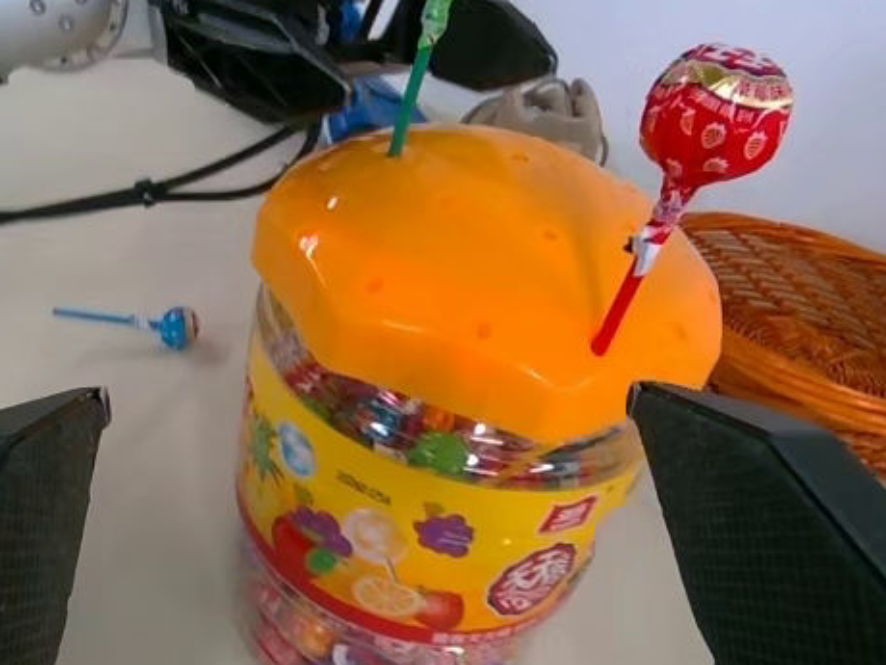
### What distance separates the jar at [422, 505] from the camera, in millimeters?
About 213 millimeters.

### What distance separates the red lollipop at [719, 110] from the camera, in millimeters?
About 144 millimeters.

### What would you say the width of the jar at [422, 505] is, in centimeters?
About 12 centimeters.

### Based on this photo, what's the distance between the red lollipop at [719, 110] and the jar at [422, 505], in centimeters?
About 12 centimeters.

